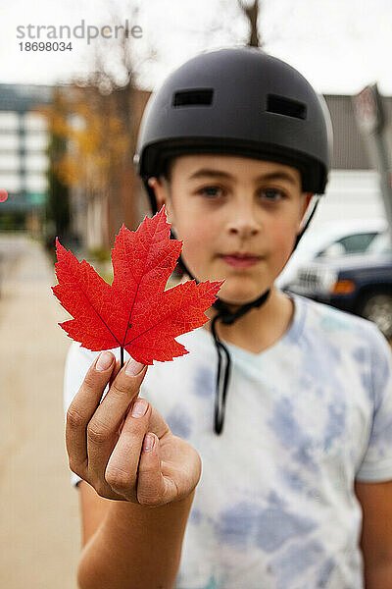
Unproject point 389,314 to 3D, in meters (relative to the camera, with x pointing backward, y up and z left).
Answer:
(-4.99, -0.18, -1.69)

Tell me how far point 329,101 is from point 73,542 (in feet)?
25.5

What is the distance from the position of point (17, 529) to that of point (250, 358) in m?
1.74

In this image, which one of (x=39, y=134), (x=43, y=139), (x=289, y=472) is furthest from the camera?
(x=43, y=139)

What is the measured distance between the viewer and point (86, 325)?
0.44 m

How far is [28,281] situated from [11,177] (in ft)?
11.7

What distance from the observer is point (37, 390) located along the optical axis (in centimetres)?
342

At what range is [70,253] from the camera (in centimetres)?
43

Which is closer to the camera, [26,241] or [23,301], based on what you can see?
[26,241]

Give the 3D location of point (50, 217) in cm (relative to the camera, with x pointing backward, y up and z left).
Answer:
(-1830, 246, 466)

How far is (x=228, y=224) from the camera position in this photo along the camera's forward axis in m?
0.79

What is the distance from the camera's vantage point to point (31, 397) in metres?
3.48

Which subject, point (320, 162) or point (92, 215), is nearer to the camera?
point (320, 162)

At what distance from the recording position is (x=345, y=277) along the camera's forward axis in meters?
4.86

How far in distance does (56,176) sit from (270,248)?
17.7m

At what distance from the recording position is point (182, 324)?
438 millimetres

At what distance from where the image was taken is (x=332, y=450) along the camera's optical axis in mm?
905

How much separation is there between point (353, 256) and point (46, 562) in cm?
381

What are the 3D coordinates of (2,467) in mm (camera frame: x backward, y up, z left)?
(-2650, -802, 898)

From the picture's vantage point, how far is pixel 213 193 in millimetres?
817

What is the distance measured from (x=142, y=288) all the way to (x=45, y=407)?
2.91m

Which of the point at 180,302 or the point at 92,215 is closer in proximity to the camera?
the point at 180,302

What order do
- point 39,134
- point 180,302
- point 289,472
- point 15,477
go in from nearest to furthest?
point 180,302 → point 289,472 → point 15,477 → point 39,134
